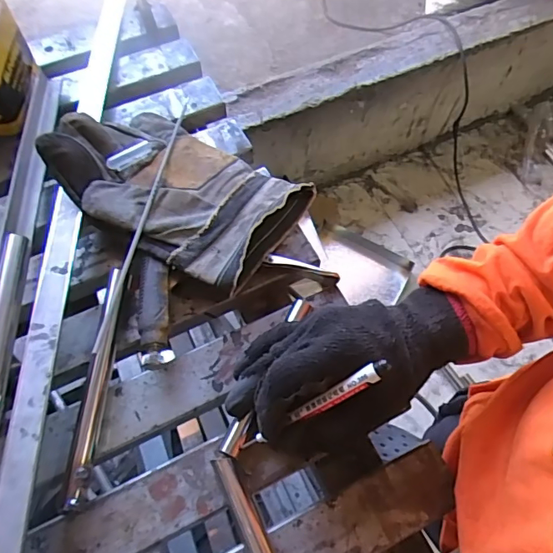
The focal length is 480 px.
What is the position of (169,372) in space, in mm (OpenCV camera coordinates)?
(-90, 81, 402)

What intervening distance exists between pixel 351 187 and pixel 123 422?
1.298m

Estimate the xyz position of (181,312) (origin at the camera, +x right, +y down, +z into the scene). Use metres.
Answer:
(-0.084, 0.032, 0.424)

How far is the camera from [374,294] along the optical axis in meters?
1.401

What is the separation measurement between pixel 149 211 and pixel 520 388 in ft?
1.117

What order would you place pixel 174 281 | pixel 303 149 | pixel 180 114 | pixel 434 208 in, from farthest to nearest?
pixel 434 208 > pixel 303 149 > pixel 180 114 > pixel 174 281

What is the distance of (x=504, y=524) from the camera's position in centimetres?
30.9

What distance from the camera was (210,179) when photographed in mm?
458

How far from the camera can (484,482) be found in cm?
34.0

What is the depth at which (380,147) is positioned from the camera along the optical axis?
60.59 inches

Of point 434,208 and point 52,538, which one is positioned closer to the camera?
point 52,538

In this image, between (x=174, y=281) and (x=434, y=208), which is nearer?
(x=174, y=281)

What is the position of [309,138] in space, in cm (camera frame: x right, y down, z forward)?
(9.3, -39.1, 134.7)

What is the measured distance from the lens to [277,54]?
4.826 feet

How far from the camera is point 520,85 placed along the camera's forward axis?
1.643 m

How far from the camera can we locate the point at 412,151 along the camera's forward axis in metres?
1.623

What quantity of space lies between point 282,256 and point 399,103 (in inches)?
44.93

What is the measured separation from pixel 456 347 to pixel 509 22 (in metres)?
1.416

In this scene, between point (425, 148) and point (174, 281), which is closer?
point (174, 281)

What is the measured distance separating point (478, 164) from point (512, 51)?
1.163 feet

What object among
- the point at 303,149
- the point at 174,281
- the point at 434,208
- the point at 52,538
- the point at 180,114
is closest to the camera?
the point at 52,538

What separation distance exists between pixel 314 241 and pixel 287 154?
0.864ft

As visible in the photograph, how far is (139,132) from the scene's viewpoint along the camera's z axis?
49.7 centimetres
